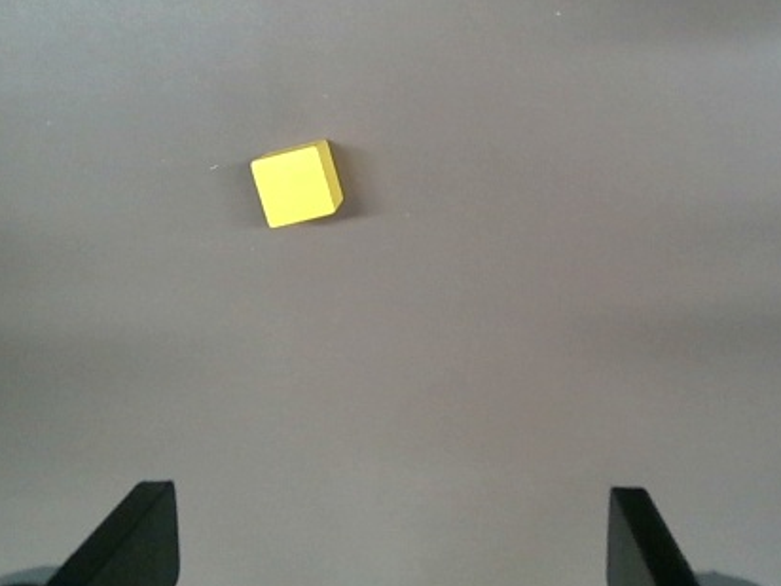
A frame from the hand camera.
How far does the yellow block sit to either side of the jaws (mm)? Just the number. Count right as positive.
=> -91
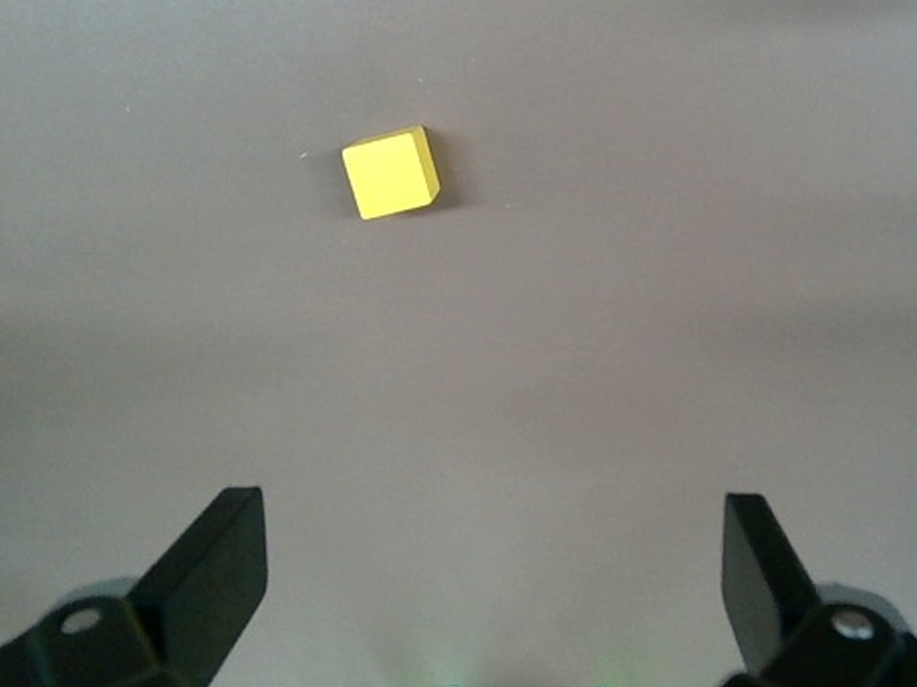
How far does the block sit to either side of the jaws (mm)? Just the number. Count right as positive.
=> -92
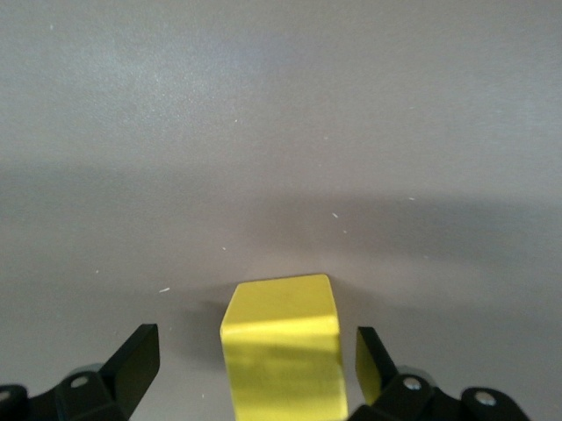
How far does the yellow block @ (284, 343) sit to either side of the jaws (mm)? Just the number. Count right as positive.
=> 11
